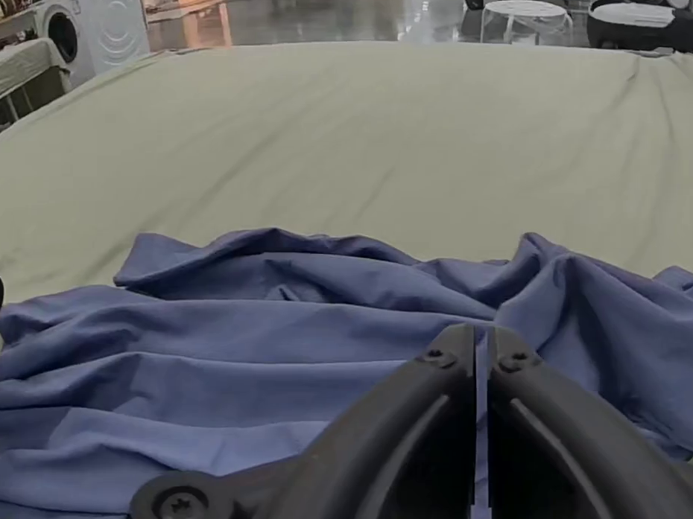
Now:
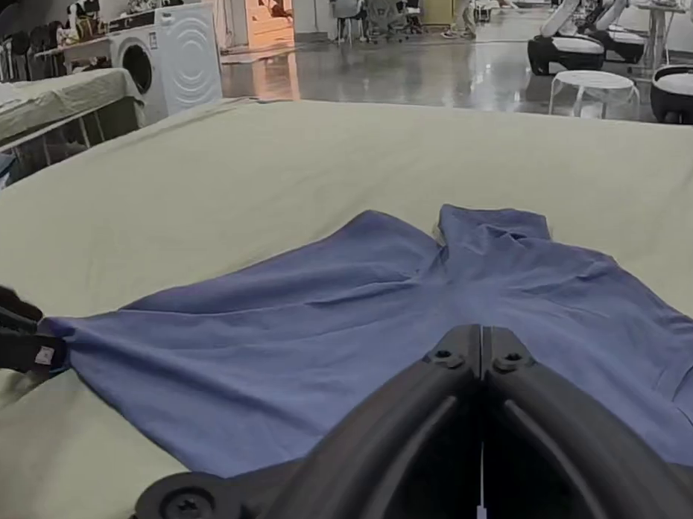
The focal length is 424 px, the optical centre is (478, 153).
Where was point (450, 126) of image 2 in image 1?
[371, 59]
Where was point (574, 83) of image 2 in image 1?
[504, 12]
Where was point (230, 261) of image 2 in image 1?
[143, 215]
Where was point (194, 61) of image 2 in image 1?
[119, 21]
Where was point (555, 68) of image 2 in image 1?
[488, 1]
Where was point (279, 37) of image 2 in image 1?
out of view
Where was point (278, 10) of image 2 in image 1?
out of view
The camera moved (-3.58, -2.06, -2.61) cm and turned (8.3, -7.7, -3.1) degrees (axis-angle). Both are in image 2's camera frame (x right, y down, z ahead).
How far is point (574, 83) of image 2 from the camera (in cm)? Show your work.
Same point in image 1: (504, 12)
Lens distortion: small
Without the rotation = (504, 12) rotated by (-8.3, 7.7, 3.1) degrees = (566, 79)
Shift in x = 566 - 574 = -8 px, too small to triangulate
Depth by eye: about 153.8 cm
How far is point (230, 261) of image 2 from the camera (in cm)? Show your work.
Same point in image 1: (143, 215)
Lens distortion: too large to triangulate
Depth by eye: about 44.3 cm
